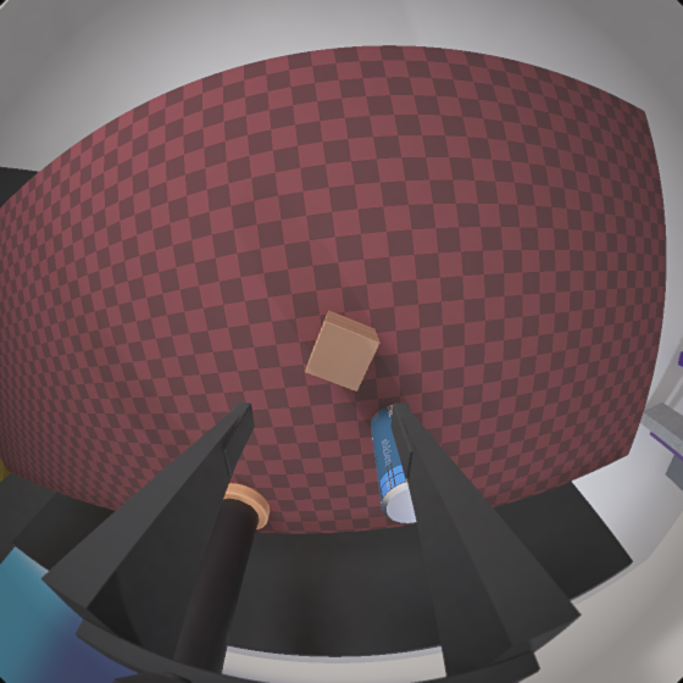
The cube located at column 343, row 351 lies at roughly 26.1 cm from the camera.
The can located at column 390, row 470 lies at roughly 23.0 cm from the camera.
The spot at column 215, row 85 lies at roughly 22.8 cm from the camera.
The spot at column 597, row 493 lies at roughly 126.2 cm from the camera.
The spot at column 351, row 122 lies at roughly 24.6 cm from the camera.
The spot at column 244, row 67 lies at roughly 22.2 cm from the camera.
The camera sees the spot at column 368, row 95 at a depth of 23.5 cm.
